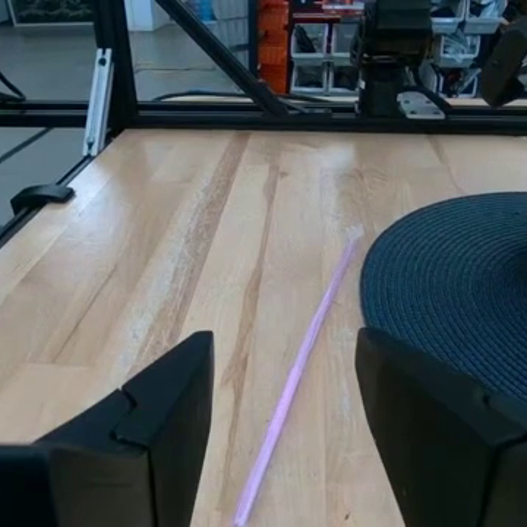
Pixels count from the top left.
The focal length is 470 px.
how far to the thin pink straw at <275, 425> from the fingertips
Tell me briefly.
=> I estimate 16.0 cm.
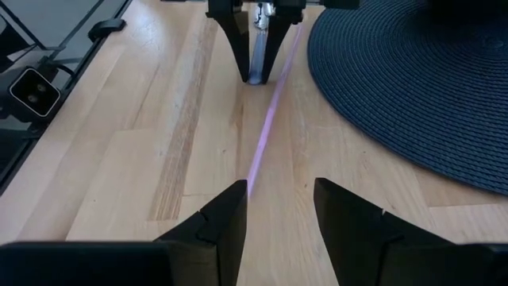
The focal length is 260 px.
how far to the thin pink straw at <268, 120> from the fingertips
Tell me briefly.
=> I estimate 15.1 cm.
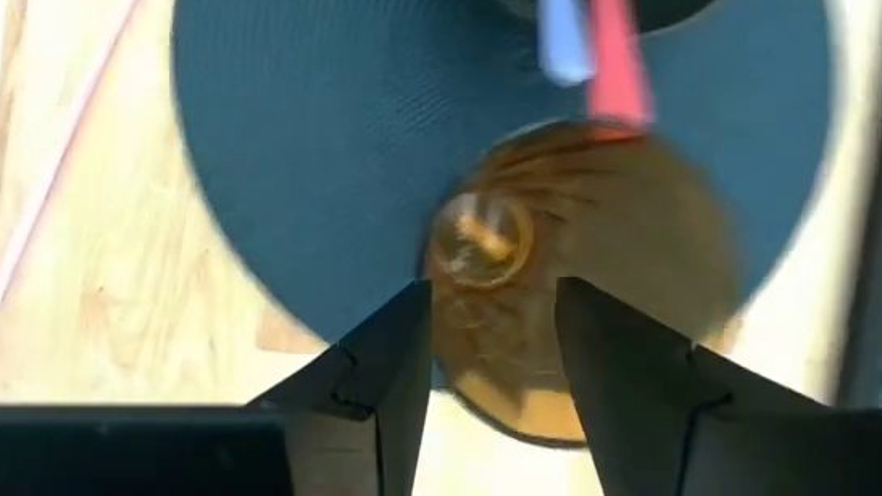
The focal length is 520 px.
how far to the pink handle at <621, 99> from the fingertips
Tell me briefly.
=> I estimate 10.9 cm.
